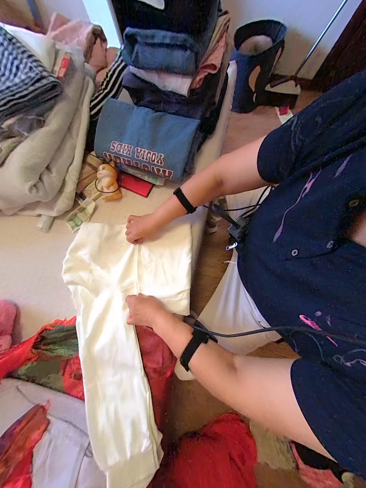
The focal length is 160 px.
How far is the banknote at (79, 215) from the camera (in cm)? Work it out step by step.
Edge pixels: (68, 227), (95, 202)
Physical size ≈ 12.5 cm
Size in pixels = √((95 - 68)² + (227 - 202)²) = 37 px
Depth = focal length × physical size / size in pixels = 160 × 12.5 / 37 = 54.1 cm
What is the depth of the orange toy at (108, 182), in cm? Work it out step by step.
Edge pixels: (102, 163), (111, 201)
Physical size ≈ 13.2 cm
Size in pixels = √((111 - 102)² + (201 - 163)²) = 39 px
Depth = focal length × physical size / size in pixels = 160 × 13.2 / 39 = 54.2 cm
